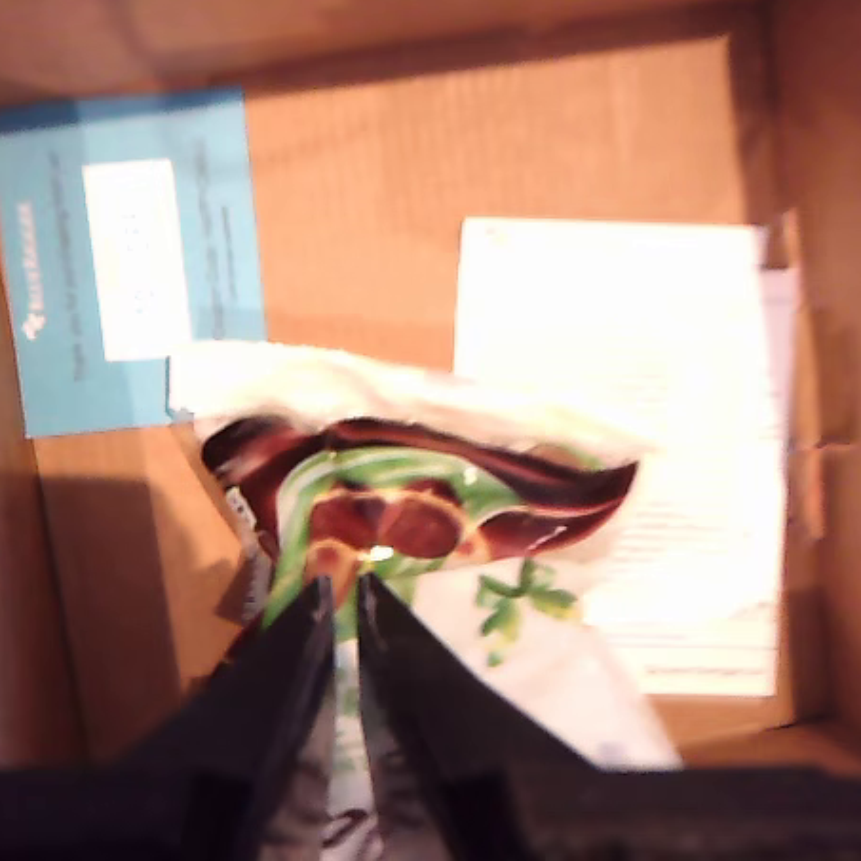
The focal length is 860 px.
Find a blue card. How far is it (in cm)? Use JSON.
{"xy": [128, 255], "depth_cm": 21.7}
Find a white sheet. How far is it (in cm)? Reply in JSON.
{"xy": [683, 405], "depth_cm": 22.6}
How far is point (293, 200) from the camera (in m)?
0.217
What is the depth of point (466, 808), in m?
0.067
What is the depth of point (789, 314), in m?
0.223
